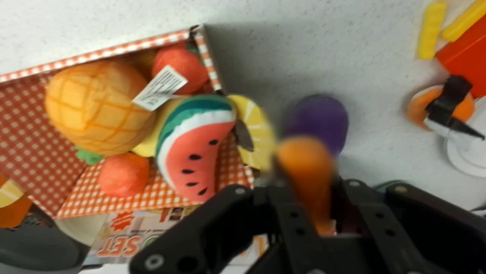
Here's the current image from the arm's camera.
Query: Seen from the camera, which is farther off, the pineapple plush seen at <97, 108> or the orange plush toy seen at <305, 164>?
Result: pineapple plush
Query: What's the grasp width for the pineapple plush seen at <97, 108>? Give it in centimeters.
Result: 6.5
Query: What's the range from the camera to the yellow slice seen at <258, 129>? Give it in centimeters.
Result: 21.7
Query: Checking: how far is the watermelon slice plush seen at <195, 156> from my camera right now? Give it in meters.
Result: 0.223
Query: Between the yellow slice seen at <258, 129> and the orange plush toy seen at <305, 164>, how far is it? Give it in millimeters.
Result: 79
